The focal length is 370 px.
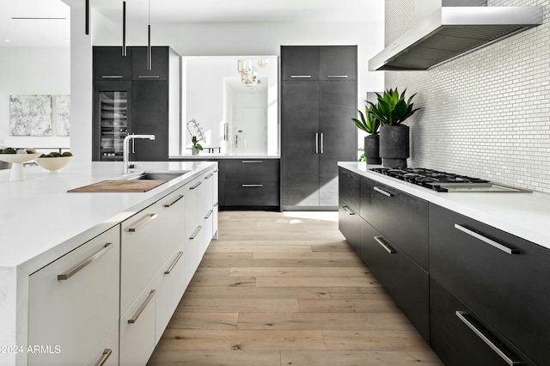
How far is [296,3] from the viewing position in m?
5.07

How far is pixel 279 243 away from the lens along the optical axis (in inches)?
144

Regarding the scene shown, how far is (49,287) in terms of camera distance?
0.75 m

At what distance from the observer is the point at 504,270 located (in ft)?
3.45

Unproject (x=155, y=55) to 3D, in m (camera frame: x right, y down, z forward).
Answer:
(-1.68, -1.80, 5.20)

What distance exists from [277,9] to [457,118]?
12.2ft

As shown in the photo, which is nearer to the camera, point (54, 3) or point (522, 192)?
point (522, 192)

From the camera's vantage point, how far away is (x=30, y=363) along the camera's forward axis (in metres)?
0.67

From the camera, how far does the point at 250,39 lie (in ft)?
19.1

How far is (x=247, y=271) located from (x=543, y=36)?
7.48 ft

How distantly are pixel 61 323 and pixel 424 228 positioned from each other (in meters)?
1.41

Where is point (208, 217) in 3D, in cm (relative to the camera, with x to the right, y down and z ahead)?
(-56, 29, 311)

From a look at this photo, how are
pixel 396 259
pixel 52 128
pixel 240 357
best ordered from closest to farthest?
pixel 240 357 → pixel 396 259 → pixel 52 128

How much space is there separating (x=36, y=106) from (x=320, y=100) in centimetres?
654

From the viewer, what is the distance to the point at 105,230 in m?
1.03

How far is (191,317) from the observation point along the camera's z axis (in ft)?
6.72

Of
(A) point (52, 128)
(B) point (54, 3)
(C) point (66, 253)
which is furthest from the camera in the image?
(A) point (52, 128)

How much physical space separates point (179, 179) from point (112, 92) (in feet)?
12.6

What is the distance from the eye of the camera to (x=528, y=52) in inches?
68.9

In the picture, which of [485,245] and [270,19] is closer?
[485,245]

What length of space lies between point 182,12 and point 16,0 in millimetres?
2218

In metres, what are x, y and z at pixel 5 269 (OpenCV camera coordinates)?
(-0.46, 0.15, 0.63)

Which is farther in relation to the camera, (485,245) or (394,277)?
(394,277)
